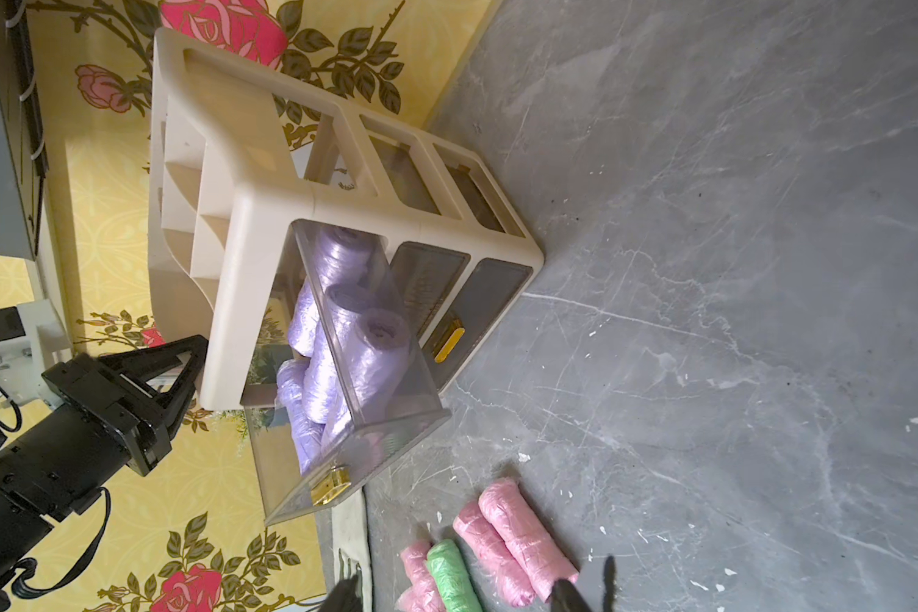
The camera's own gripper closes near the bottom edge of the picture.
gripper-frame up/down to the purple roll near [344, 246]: up 3.6 cm
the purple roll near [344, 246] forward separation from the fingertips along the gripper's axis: 20.1 cm
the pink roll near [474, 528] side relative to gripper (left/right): right
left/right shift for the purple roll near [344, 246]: left 6.5 cm
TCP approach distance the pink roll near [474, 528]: 24.1 cm
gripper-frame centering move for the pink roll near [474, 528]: right 2.8 cm, down 23.2 cm
